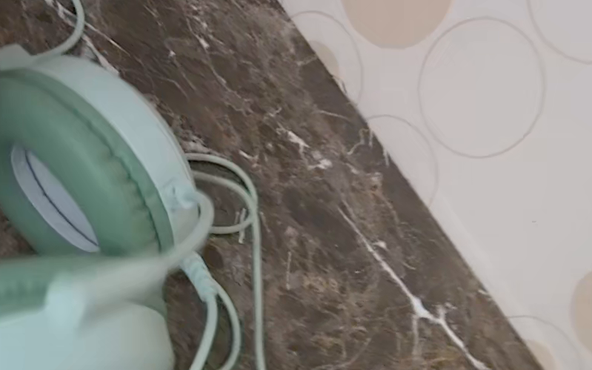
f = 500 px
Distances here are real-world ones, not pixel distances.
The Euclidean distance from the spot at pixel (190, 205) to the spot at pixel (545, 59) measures 30.3cm.
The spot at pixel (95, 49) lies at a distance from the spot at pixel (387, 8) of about 23.4cm.
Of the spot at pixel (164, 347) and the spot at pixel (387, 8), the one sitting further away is the spot at pixel (387, 8).
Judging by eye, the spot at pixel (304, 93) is 44.5cm from the camera.
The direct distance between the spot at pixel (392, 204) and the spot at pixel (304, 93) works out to 11.7cm.
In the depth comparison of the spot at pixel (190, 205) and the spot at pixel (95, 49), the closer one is the spot at pixel (190, 205).
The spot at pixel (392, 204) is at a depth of 43.6cm.
